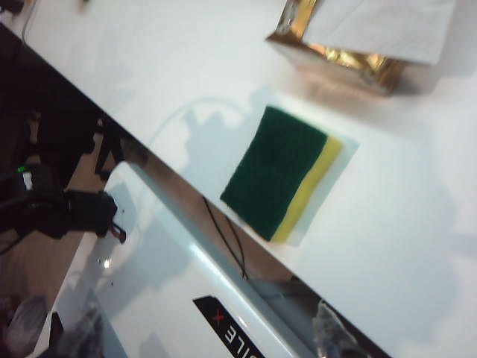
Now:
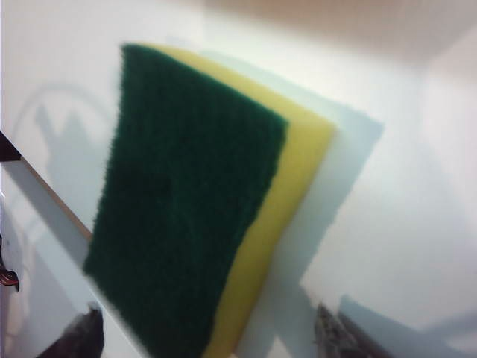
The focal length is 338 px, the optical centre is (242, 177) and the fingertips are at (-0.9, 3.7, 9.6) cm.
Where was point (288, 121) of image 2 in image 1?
[328, 136]
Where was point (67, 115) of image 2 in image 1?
[211, 115]
